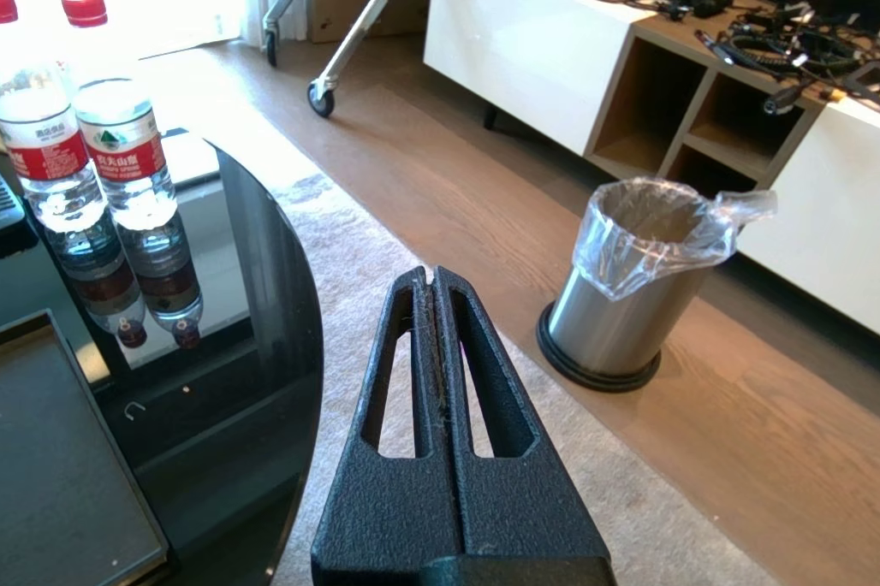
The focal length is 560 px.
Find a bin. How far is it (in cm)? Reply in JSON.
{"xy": [622, 319], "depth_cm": 88.9}
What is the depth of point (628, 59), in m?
1.15
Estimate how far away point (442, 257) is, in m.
1.24
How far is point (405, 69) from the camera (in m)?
1.86
